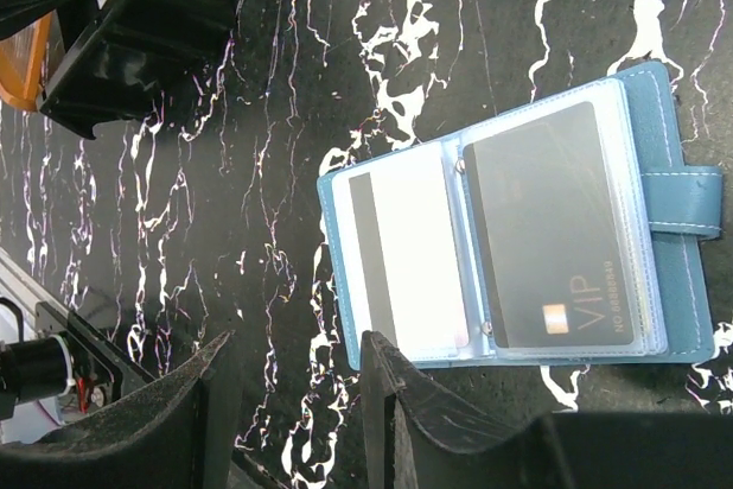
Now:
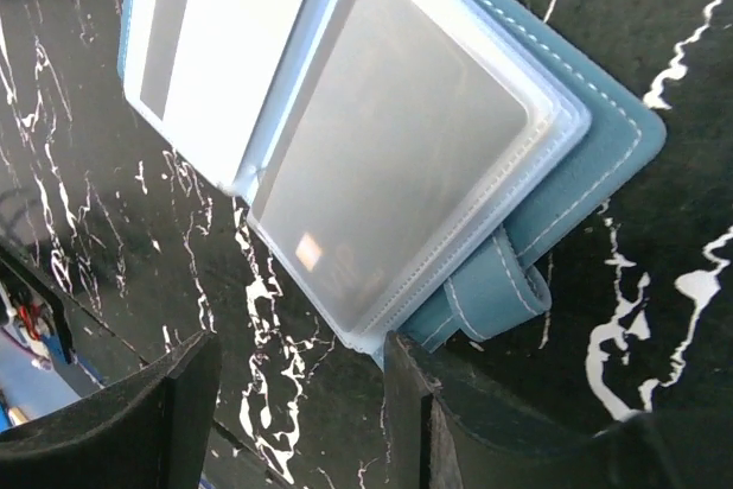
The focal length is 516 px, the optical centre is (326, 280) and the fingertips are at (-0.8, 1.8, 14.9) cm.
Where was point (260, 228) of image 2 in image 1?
[338, 294]
